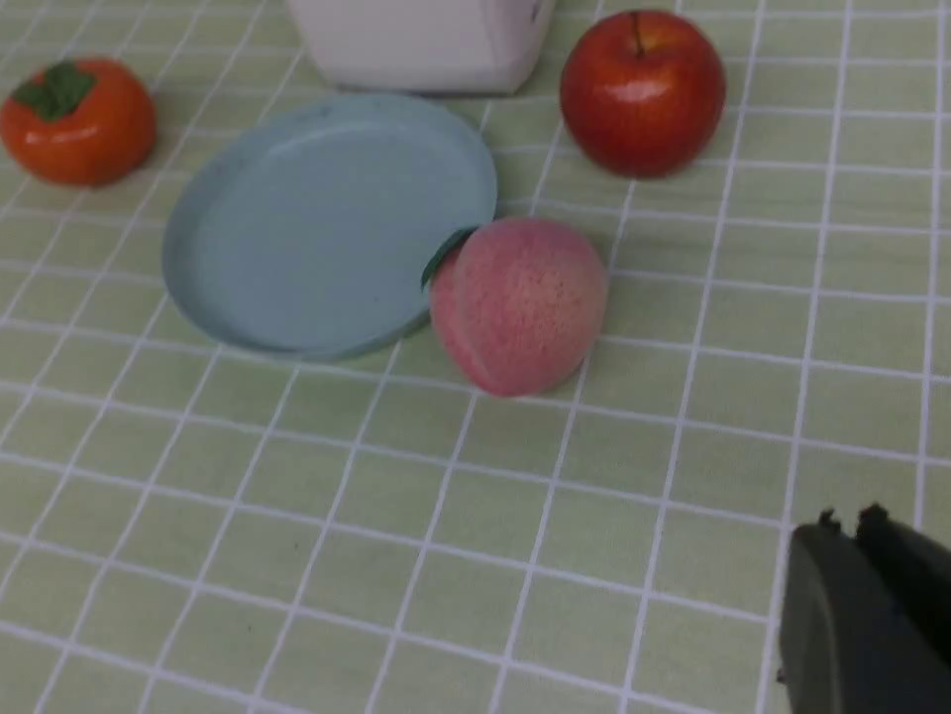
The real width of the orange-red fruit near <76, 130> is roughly 84 millimeters.
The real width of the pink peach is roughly 77 millimeters.
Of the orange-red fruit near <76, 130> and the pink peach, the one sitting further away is the orange-red fruit.
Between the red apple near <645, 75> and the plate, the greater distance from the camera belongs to the plate.
